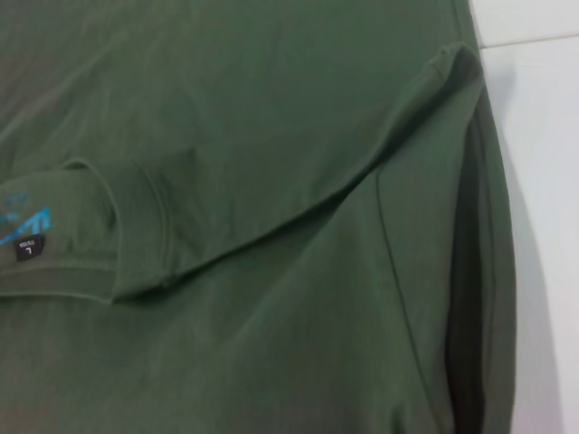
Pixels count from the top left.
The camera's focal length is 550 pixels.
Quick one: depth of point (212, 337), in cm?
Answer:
25 centimeters.
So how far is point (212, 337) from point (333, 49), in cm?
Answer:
19 centimeters.
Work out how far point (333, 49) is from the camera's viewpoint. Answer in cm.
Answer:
33 centimeters.
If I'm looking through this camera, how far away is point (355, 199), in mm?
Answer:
259 millimeters.
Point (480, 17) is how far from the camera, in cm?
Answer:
31 centimeters.
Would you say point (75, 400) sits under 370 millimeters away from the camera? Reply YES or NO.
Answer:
YES.
